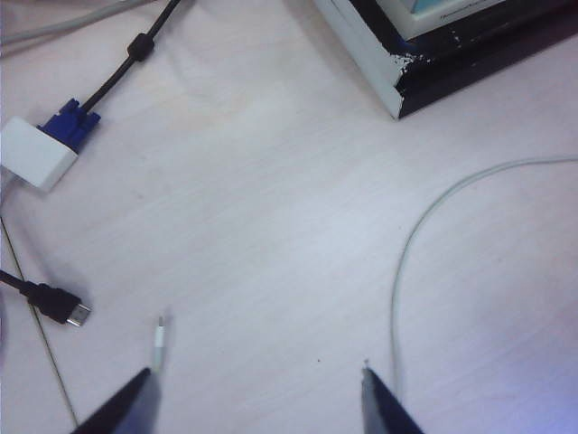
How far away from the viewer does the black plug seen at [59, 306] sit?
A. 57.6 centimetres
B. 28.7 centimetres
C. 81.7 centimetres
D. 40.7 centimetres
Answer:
B.
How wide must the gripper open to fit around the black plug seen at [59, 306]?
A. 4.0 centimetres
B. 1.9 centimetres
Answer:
B.
